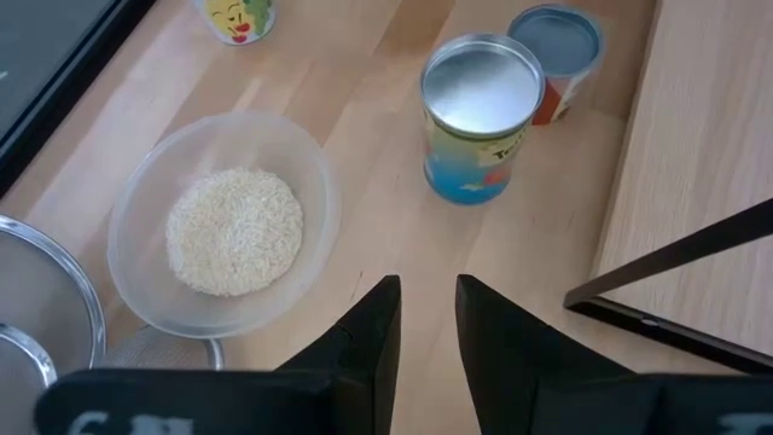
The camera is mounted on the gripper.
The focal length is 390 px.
What's the hand-relative offset to the bowl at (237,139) in centimeters? No need to be exact.
=> left: 13, up: 1 and forward: 20
What's the hand-relative offset to the silver-topped can at (481,76) in centimeters? No need to be exact.
=> right: 4, up: 6 and forward: 14
